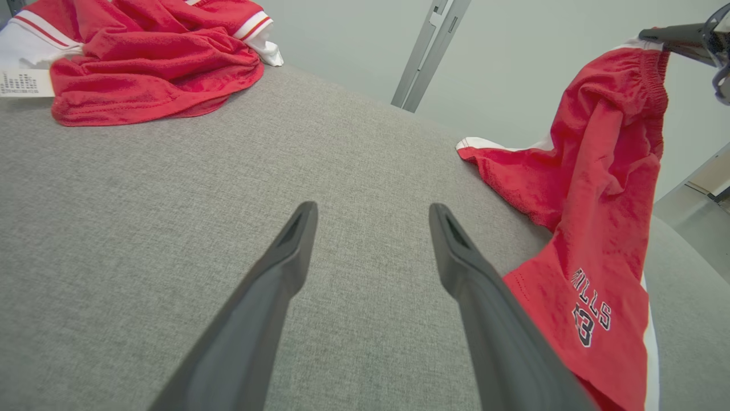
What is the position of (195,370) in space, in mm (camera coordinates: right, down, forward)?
(-33, 34, 53)

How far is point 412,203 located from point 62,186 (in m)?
0.26

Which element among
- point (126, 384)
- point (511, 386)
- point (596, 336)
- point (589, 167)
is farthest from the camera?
point (589, 167)

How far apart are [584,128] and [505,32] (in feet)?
1.67

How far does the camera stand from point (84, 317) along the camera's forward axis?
13.2 cm

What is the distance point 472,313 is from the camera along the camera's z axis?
70mm

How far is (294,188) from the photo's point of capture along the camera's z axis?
22.8 cm

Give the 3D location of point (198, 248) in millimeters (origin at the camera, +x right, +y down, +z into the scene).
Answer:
(-103, 32, 171)

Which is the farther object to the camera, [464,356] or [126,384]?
[464,356]

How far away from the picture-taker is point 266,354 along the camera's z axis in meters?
0.07

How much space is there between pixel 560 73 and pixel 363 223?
2.562 ft

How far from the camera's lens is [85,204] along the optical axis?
16.6 centimetres

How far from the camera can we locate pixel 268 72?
14.99 inches

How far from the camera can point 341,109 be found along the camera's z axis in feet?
1.18

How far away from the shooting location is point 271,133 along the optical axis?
0.882ft

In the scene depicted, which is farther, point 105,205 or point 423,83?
point 423,83

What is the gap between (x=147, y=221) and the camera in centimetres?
17.2

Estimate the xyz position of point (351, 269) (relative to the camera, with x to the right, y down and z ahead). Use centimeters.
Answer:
(-0.9, 5.1, 19.5)

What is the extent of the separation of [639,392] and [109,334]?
1.124ft

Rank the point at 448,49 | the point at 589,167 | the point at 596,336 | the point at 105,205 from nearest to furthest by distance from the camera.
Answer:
the point at 105,205 < the point at 596,336 < the point at 589,167 < the point at 448,49

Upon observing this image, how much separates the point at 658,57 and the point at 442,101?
1.776ft

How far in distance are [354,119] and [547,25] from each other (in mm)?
616

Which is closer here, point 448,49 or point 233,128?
point 233,128
